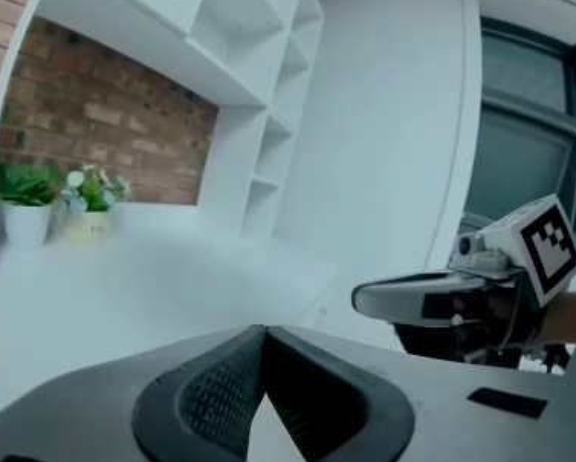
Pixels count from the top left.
What depth would a depth sensor at the camera report for point (203, 34) in inches? Number only. Answer: 24.9
Between point (382, 103) and point (254, 143), what's closest to the camera? Answer: point (254, 143)
the depth at point (118, 292) in inches? Number only. Answer: 13.0
Is point (199, 39) less than 50 inches out from the lens? Answer: yes
Where along the depth axis is point (252, 159), counting from the camera in inches? Number only. Answer: 31.1
Compute the depth of point (274, 29) in camera coordinates. (Unit: inches) Number only. Answer: 27.4
